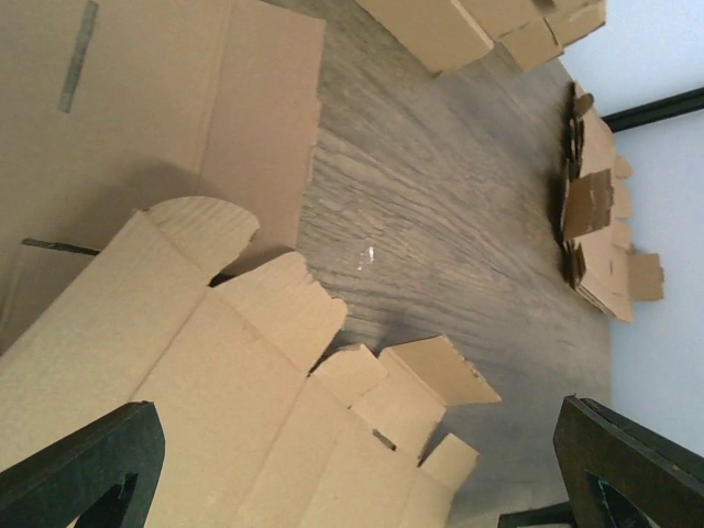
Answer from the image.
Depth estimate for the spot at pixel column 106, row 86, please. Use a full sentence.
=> The spot at pixel column 106, row 86 has a depth from the camera of 20.7 cm.
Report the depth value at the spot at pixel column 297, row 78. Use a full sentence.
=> The spot at pixel column 297, row 78 sits 25.9 cm from the camera.
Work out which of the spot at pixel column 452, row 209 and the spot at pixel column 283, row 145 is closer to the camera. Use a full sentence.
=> In this photo, of the spot at pixel column 452, row 209 and the spot at pixel column 283, row 145, the one closer to the camera is the spot at pixel column 283, row 145.
